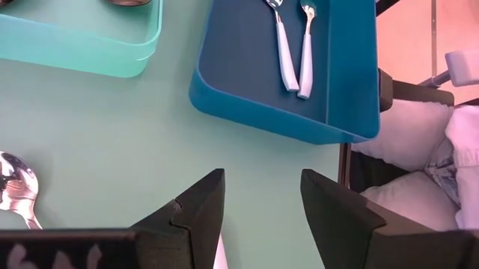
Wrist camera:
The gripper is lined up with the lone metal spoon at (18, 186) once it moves 0.162 metres left and 0.032 metres down.
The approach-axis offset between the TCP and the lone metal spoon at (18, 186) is 0.045 metres.
